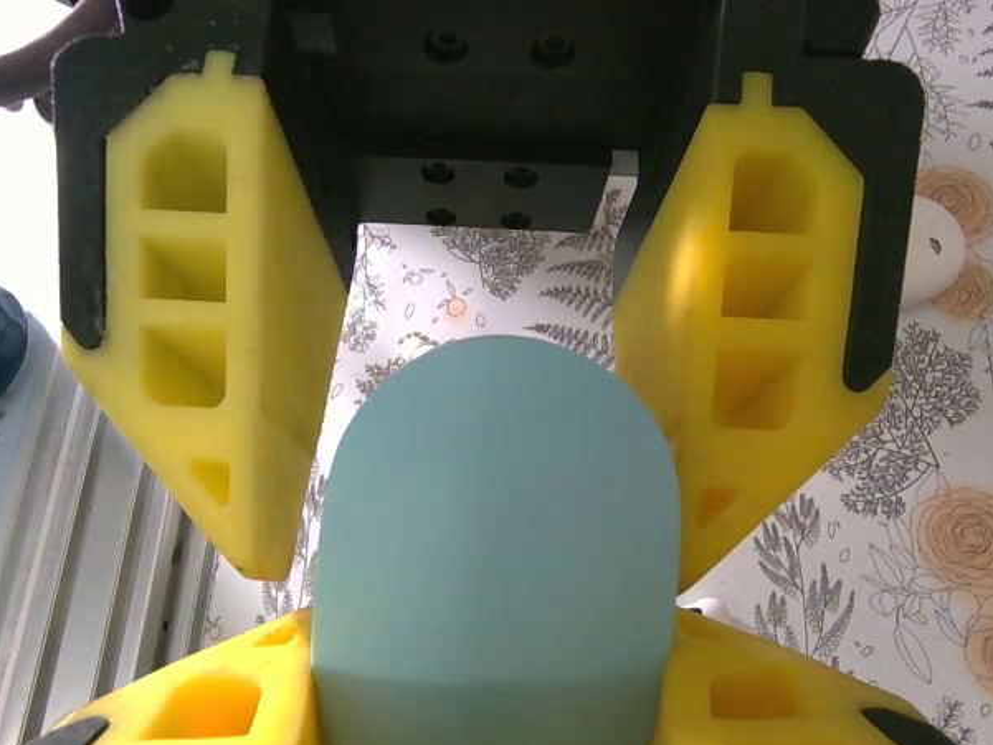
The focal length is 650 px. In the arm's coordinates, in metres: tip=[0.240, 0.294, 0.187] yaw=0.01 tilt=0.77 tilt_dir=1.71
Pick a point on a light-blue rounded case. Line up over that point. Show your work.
Light-blue rounded case: pixel (494, 529)
Where the gripper would land: (530, 621)
Gap right in the picture ≈ 0.005 m, after correcting for the viewing angle (in raw pixels, the point is left of the landing spot)
Gap up in the picture ≈ 0.012 m
Picture right, in the arm's axes = (cos(yaw), sin(yaw)) = (cos(0.01), sin(0.01)) = (1.000, 0.010)
Picture up, in the arm's axes = (-sin(yaw), cos(yaw)) = (-0.010, 1.000)
Move = gap right × picture right + gap up × picture up = 0.005 × (1.000, 0.010) + 0.012 × (-0.010, 1.000) = (0.005, 0.012) m
Target = tip + move = (0.240, 0.294) + (0.005, 0.012) = (0.245, 0.306) m
Length of the move = √(0.005² + 0.012²) = 0.013 m
Lined up to begin with (within 0.02 m)? 0.013 < 0.02, so yes
